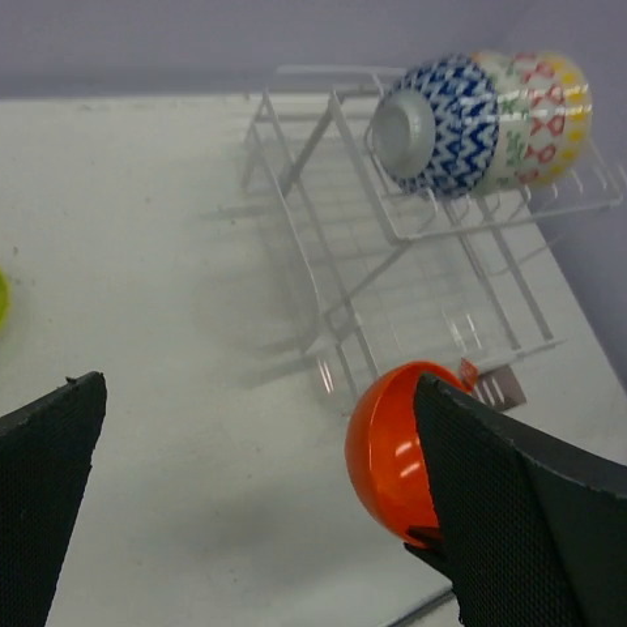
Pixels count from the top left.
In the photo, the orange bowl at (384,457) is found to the right of the gripper.
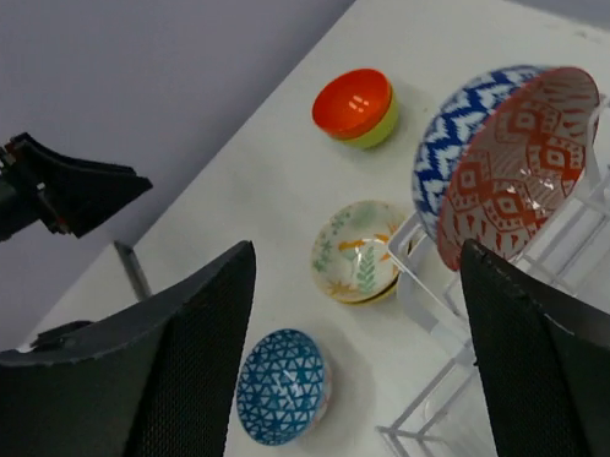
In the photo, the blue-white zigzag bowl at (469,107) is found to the right of the gripper.
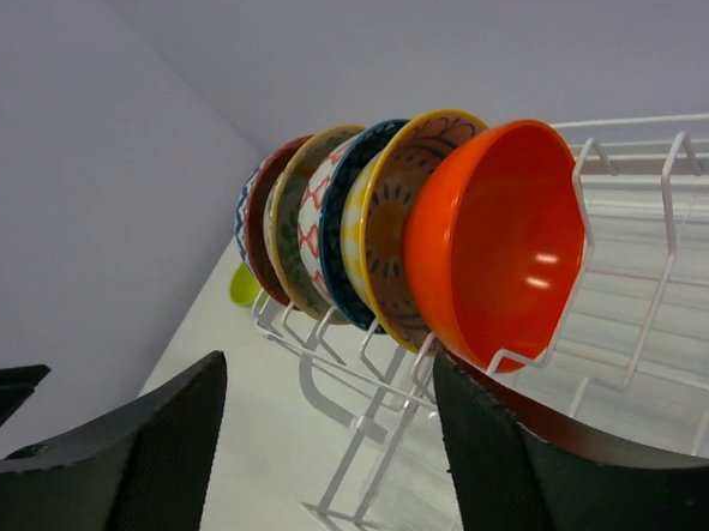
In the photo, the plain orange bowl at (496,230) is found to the right of the gripper.
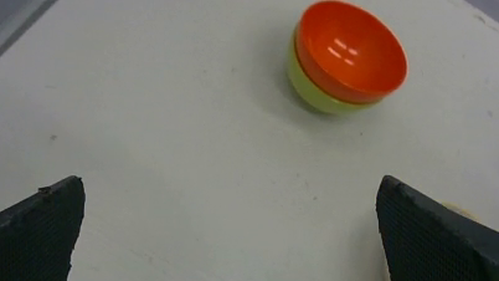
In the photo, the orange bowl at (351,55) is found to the right of the gripper.
